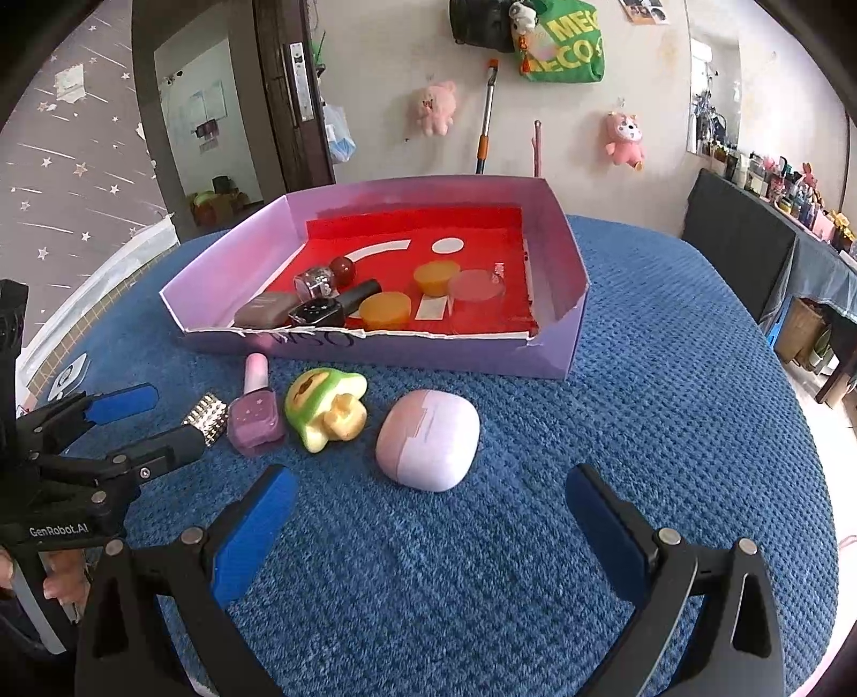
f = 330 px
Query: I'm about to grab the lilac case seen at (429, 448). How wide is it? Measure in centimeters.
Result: 4.6 centimeters
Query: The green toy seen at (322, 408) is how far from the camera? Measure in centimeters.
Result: 15.4 centimeters
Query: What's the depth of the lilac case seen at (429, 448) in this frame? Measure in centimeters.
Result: 14.2 centimeters
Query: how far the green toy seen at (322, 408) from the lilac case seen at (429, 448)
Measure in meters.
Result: 0.056 meters
